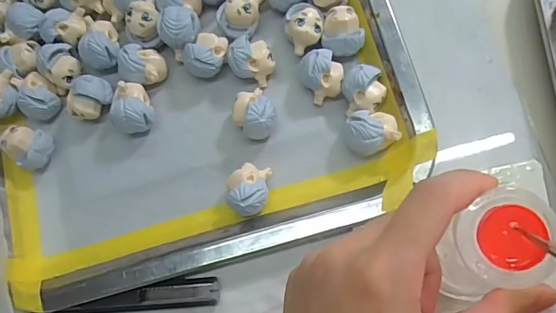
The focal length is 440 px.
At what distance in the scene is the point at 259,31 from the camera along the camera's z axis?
10.80 inches

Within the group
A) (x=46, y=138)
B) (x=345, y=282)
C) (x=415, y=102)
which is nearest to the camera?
(x=345, y=282)

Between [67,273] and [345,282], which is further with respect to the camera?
[67,273]

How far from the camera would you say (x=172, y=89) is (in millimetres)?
272

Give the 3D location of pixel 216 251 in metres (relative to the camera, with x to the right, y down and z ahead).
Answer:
(-0.033, 0.050, 0.236)

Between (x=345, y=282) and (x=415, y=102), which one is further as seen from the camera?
(x=415, y=102)

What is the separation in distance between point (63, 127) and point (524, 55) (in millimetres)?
283

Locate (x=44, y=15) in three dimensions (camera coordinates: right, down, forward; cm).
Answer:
(-14.4, -8.7, 27.3)

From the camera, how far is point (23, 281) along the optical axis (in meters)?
0.251

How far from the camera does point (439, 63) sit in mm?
263

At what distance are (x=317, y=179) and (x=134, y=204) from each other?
10.9 centimetres

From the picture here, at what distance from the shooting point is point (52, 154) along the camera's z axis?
27.1cm

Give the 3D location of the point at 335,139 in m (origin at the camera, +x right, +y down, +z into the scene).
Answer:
(0.034, -0.010, 0.258)

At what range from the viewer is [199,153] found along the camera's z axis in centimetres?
26.4

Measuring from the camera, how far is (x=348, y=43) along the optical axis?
0.817 feet

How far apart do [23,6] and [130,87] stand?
3.91 inches

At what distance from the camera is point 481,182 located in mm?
178

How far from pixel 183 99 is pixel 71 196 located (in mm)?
90

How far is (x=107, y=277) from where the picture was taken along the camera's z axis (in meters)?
0.245

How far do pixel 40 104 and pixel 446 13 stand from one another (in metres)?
0.251

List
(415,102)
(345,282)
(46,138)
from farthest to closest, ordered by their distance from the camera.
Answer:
1. (46,138)
2. (415,102)
3. (345,282)

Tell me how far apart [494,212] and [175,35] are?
0.187m
